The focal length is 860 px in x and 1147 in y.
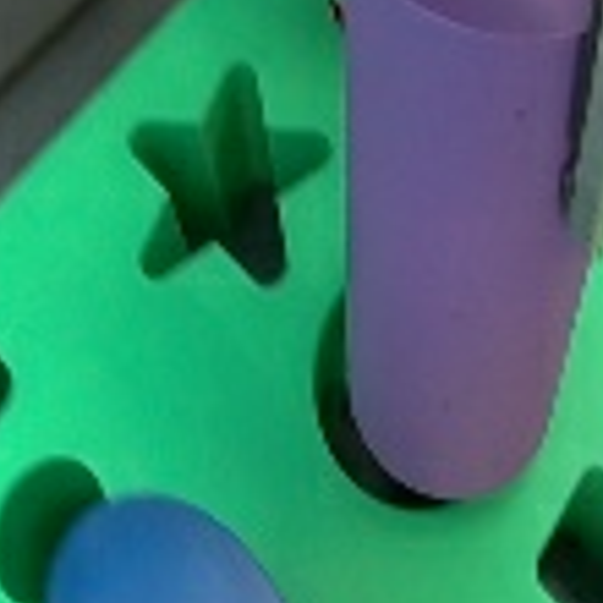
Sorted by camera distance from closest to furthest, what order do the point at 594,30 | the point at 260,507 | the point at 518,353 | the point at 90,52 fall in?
the point at 594,30
the point at 518,353
the point at 260,507
the point at 90,52

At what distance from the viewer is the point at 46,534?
236 millimetres

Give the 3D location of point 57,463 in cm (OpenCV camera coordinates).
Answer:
(-5.8, 2.9, 22.1)

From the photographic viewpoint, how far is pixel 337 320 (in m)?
0.231

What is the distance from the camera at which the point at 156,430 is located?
8.54 inches

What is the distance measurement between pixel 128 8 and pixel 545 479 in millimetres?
209

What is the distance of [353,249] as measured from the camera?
173mm

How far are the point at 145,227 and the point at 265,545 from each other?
0.074 m

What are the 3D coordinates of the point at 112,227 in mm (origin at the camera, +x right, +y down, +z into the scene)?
(-49, -15, 238)

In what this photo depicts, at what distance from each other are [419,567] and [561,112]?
0.101m

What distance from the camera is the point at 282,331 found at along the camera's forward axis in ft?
0.729

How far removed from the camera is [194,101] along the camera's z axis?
249 millimetres

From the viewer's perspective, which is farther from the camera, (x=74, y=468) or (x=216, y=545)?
(x=74, y=468)

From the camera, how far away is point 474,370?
0.167m

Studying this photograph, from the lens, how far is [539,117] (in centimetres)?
12.4

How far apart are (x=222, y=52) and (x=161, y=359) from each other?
2.87 inches

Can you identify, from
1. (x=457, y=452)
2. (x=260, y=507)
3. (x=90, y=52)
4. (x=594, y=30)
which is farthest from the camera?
(x=90, y=52)

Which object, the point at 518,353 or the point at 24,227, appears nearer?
the point at 518,353

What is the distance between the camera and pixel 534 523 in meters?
0.199

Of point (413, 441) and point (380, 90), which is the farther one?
point (413, 441)

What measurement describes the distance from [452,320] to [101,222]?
115 mm

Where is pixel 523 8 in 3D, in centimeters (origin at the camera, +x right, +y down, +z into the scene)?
(3.1, -3.1, 11.8)

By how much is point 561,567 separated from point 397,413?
0.283 ft
